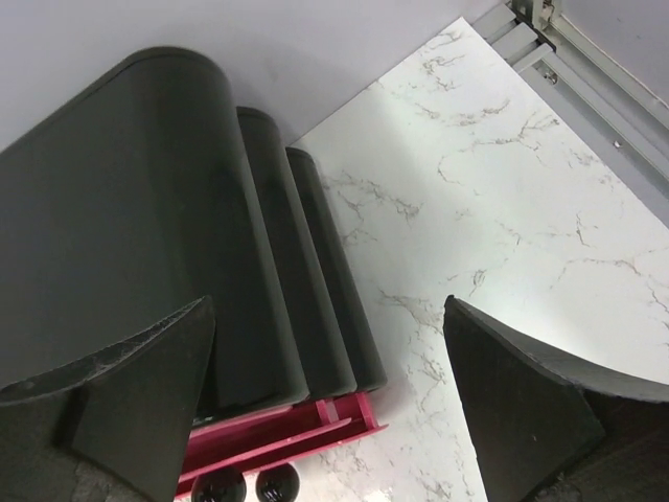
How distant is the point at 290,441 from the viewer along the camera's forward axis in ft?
0.68

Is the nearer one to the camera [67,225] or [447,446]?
[67,225]

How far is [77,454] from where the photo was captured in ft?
0.23

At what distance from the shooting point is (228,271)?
6.86 inches

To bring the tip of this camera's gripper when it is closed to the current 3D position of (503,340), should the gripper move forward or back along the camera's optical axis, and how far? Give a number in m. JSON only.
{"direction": "back", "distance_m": 0.048}

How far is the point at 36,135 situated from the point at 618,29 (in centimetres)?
39.2

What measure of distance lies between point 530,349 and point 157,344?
91 millimetres

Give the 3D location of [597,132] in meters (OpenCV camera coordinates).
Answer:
(0.193, -0.087, 0.295)

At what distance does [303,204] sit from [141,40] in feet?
0.48

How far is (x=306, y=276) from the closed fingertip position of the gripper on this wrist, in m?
0.09

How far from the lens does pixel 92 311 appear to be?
0.18m

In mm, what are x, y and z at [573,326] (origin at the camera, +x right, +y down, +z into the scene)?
(157, 49, 264)

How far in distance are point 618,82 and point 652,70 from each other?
0.02m

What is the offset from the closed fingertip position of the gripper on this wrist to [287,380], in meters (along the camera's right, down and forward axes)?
(-0.016, 0.032, 0.018)

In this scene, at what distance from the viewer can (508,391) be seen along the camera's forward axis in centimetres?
9.5

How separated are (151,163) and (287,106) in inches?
7.33

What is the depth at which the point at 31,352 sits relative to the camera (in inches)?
7.58

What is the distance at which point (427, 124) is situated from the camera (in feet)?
1.13

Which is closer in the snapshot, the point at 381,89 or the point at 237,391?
the point at 237,391

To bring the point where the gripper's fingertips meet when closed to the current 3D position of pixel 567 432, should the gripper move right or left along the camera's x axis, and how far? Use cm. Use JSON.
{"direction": "right", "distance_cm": 4.4}

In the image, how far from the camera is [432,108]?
1.132ft

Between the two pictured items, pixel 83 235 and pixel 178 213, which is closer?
pixel 178 213

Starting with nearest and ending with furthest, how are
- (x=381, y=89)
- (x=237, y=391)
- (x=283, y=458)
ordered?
(x=237, y=391), (x=283, y=458), (x=381, y=89)

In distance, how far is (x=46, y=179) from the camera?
0.718ft

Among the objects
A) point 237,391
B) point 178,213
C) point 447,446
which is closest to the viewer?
point 237,391

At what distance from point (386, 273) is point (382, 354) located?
0.204 ft

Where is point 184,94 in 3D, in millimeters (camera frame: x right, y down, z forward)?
(-74, -79, 203)
